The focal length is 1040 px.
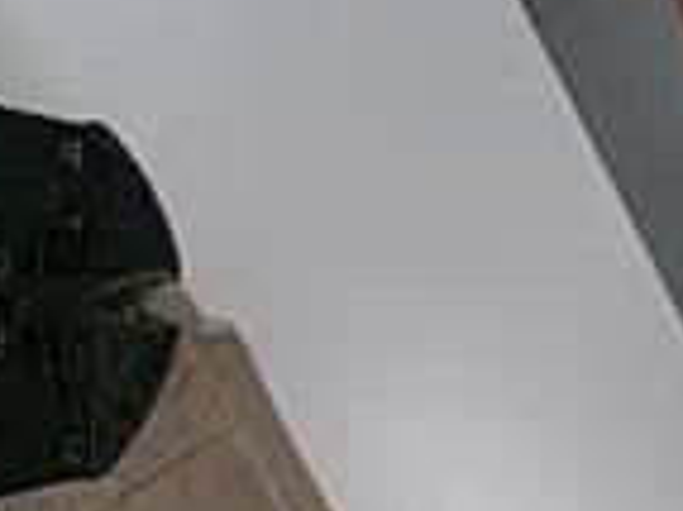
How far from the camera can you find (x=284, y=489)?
0.303m

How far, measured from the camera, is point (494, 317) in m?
0.375

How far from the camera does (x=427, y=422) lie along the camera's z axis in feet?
1.137

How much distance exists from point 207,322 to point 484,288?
0.119m

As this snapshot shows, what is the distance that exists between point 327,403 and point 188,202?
2.88 inches

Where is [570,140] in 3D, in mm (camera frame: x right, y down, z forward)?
(95, -48, 423)

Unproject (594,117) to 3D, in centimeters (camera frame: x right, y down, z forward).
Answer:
(45.7, -25.0, 182.9)

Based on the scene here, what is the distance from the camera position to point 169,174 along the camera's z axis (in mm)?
302

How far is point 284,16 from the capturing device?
337mm

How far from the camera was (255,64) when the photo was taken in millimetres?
326

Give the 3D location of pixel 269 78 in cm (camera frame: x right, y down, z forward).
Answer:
(-2.0, -5.4, 32.9)

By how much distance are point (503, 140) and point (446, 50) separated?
41mm

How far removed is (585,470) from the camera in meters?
0.394

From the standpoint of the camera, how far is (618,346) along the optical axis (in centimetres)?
42.1

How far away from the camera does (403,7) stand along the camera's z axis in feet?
1.221

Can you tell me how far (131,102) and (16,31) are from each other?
0.033m
